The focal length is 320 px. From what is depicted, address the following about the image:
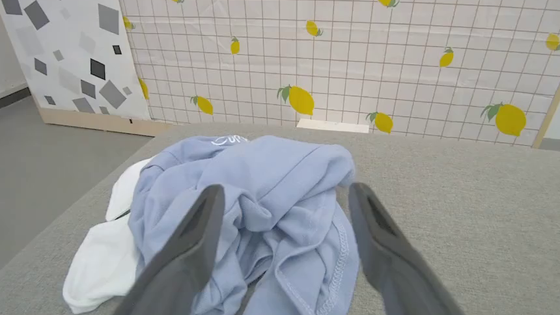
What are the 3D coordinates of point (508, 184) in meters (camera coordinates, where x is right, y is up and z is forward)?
(0.256, -0.030, 0.353)

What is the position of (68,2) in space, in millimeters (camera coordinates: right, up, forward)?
(-696, 511, 1032)

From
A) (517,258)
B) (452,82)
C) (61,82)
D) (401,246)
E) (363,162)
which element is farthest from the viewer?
(61,82)

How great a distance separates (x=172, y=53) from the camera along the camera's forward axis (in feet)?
3.402

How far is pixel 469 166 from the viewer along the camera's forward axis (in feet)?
1.279

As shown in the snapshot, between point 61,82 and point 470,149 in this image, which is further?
point 61,82

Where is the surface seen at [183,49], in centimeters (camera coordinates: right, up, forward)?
(-30.6, 34.5, 101.9)

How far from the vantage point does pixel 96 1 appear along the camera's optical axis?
100.5 centimetres

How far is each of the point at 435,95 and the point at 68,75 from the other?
1281 millimetres

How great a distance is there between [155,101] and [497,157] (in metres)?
1.064

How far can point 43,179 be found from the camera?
3.503 feet

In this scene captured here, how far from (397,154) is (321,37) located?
0.584 m

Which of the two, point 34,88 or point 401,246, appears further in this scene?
point 34,88

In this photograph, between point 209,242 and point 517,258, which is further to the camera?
point 517,258

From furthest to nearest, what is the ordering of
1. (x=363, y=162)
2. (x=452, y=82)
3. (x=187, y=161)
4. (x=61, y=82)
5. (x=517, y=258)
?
(x=61, y=82) → (x=452, y=82) → (x=363, y=162) → (x=187, y=161) → (x=517, y=258)

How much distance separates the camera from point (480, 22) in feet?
2.583

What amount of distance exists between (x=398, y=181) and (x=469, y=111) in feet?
2.260

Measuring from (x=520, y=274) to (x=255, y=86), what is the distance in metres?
0.885

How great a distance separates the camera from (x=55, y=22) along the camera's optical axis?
1085 mm

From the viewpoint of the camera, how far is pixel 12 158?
3.928 feet

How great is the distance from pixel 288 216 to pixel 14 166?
133.7 cm

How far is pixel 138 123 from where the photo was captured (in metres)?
1.236

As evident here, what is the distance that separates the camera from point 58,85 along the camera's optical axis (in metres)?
1.237
